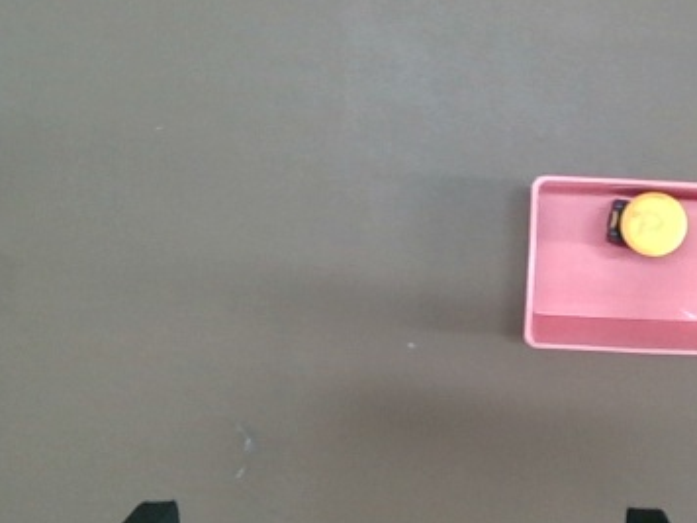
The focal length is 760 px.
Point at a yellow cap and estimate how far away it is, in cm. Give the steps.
Location: (652, 220)
Edges: (619, 224), (686, 224)
Apparent size = 686 − 619 = 67 px
Actual size ≈ 4.1 cm
Distance from the camera = focal length × actual size ÷ apparent size = 760 × 4.1 ÷ 67 = 46.5 cm
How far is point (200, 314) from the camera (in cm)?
55.5
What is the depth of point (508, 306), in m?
0.553
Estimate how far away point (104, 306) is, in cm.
55.5
